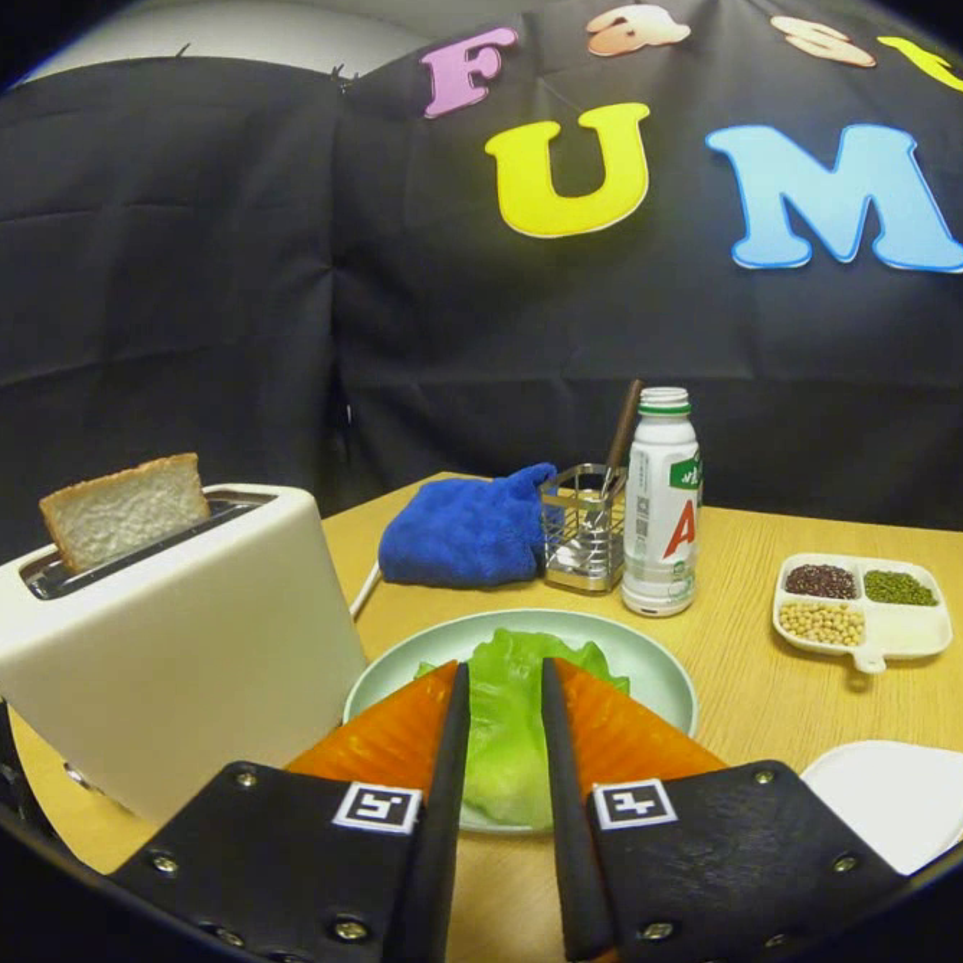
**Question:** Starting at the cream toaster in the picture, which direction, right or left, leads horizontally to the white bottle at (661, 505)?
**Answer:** right

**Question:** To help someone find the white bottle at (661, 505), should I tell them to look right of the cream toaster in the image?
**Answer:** yes

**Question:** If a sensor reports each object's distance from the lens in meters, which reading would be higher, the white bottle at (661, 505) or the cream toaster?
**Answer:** the white bottle

